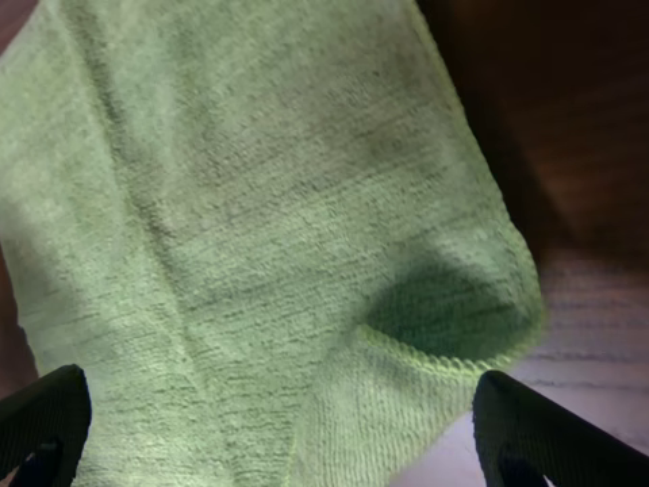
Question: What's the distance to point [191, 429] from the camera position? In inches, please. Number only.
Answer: 8.3

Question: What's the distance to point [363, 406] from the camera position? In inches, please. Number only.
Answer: 5.6

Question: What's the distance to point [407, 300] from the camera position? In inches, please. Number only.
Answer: 5.8

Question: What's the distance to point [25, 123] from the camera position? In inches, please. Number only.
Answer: 9.4

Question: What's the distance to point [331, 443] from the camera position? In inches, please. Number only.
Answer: 6.0

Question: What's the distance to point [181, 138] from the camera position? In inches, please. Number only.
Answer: 7.3

